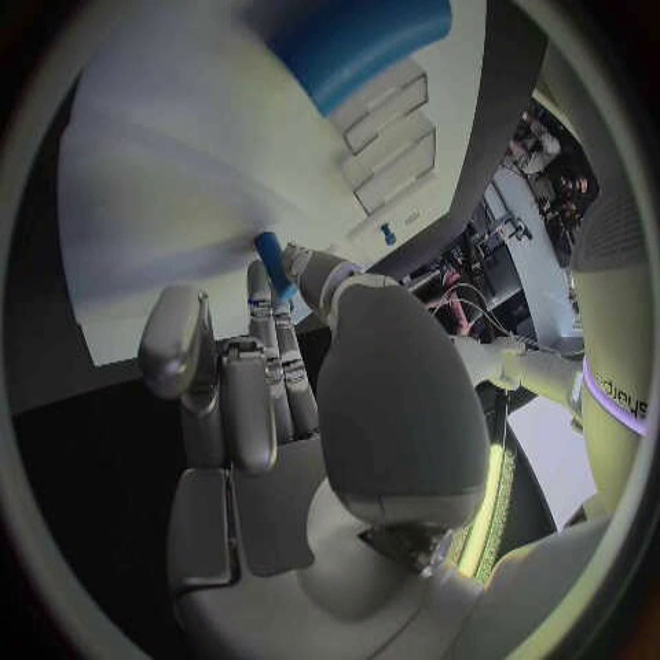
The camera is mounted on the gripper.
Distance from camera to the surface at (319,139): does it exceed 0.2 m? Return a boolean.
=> false
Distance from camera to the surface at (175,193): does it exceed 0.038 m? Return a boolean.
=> true
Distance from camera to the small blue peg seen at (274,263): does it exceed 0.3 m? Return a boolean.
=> false
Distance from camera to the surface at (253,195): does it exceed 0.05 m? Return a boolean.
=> true
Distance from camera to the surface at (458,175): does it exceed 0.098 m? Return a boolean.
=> true
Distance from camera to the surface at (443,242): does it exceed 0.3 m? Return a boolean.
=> true
